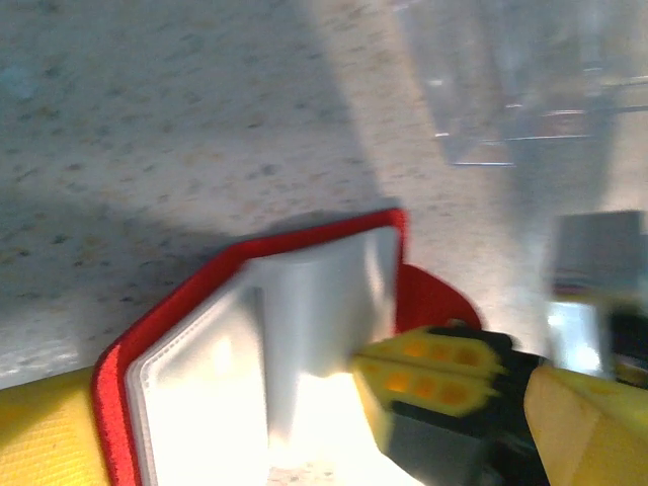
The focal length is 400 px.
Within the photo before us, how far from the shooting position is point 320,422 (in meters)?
0.181

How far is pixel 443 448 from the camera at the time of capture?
0.141 meters

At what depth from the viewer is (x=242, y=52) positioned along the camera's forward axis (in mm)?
125

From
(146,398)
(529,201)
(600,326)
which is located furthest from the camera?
(529,201)

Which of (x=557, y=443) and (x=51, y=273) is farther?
(x=51, y=273)

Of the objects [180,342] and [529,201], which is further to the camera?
[529,201]

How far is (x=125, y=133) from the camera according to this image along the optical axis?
4.41 inches

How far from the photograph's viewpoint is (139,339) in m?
0.118

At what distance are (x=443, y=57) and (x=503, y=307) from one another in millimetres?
179

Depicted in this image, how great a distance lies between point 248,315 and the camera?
0.470ft

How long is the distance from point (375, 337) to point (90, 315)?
4.83 inches

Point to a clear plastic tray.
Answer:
[506, 81]

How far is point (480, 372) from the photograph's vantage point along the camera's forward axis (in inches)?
6.03

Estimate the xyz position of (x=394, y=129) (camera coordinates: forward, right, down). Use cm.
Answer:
(17.2, 3.1, -5.0)

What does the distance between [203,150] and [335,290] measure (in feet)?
0.246

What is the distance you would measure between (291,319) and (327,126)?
0.076 m

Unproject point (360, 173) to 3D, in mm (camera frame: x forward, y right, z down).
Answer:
(168, 16, -29)

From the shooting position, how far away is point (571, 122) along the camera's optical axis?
0.872 feet
